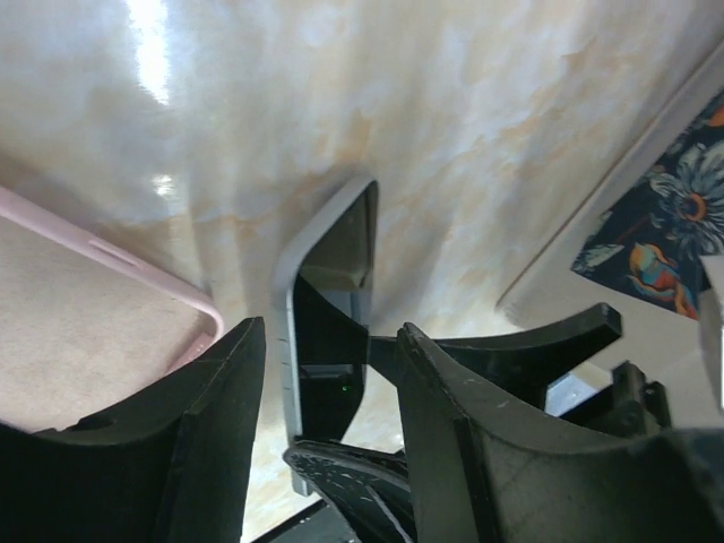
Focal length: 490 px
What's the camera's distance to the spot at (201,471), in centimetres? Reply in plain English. 7.6 cm from the camera.
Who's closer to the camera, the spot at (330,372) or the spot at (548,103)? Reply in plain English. The spot at (330,372).
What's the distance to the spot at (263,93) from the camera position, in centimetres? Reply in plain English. Looks like 14.8 cm.
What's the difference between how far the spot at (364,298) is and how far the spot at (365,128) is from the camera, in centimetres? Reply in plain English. It's 4.4 cm farther away.
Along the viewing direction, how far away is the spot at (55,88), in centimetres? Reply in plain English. 11.2 cm, roughly.
